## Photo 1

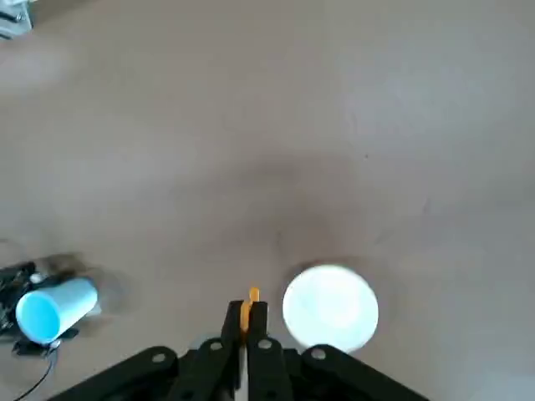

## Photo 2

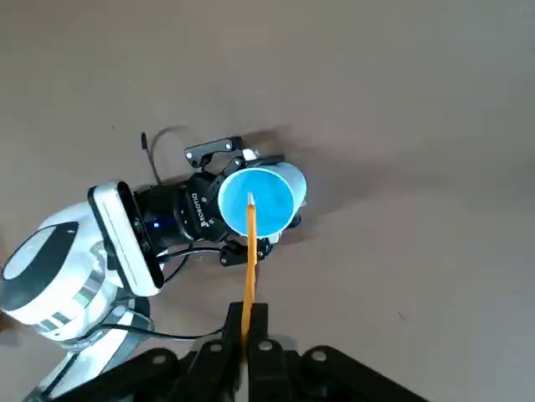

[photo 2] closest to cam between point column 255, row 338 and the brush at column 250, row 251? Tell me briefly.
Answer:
Looks like point column 255, row 338.
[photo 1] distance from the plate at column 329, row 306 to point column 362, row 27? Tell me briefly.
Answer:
Around 14 inches.
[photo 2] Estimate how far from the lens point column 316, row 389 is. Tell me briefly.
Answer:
4 inches, roughly.
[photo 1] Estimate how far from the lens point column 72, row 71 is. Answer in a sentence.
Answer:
It's roughly 18 inches from the lens.
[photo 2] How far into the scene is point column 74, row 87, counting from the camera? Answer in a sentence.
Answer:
I'd estimate 18 inches.
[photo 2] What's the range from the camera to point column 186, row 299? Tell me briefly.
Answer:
About 19 inches from the camera.
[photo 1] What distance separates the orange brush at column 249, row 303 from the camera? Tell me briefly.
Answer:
Maybe 6 inches.
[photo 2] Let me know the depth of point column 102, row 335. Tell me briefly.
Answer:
About 14 inches.
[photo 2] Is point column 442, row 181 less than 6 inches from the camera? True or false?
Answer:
false
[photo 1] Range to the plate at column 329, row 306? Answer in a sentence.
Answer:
The depth is 18 inches.
